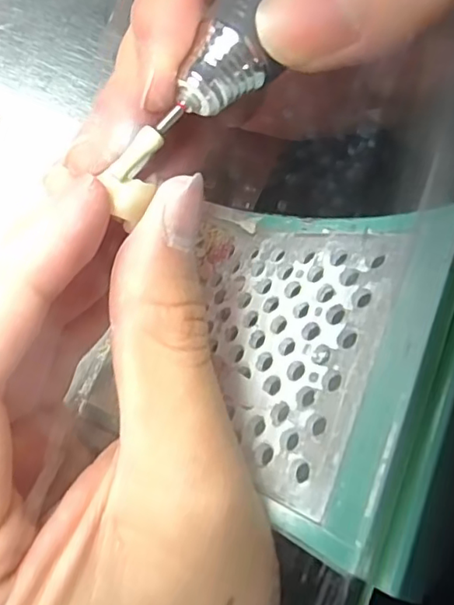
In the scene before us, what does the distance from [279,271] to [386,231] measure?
0.101 feet

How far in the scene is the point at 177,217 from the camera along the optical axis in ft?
0.37

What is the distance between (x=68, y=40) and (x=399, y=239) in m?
0.14

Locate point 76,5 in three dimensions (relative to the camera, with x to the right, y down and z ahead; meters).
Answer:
(-0.056, -0.111, 0.193)

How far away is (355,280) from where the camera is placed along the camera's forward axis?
0.14m

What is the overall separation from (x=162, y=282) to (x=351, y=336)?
4.8cm

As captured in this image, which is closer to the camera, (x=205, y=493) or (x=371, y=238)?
(x=205, y=493)

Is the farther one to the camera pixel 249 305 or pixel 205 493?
pixel 249 305

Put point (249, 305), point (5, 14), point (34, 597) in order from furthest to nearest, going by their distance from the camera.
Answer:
point (5, 14) > point (249, 305) > point (34, 597)

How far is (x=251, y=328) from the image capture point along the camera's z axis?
15.7 cm

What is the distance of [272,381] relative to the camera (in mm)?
144

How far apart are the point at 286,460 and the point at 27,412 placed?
5.9cm

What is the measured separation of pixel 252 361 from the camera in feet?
0.49

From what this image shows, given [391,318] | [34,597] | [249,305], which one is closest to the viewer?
[34,597]

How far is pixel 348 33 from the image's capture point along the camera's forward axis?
0.10m

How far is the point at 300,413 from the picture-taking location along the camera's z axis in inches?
5.32

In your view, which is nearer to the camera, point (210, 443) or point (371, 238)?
point (210, 443)

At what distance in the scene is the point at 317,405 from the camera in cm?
13.3

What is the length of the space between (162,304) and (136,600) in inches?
2.00

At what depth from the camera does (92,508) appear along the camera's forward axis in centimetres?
10.7

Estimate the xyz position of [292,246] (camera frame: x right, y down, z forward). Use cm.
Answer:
(1.7, -1.6, 16.1)

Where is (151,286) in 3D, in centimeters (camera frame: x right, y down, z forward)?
(-1.5, -0.3, 10.9)

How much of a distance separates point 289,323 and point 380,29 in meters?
0.07
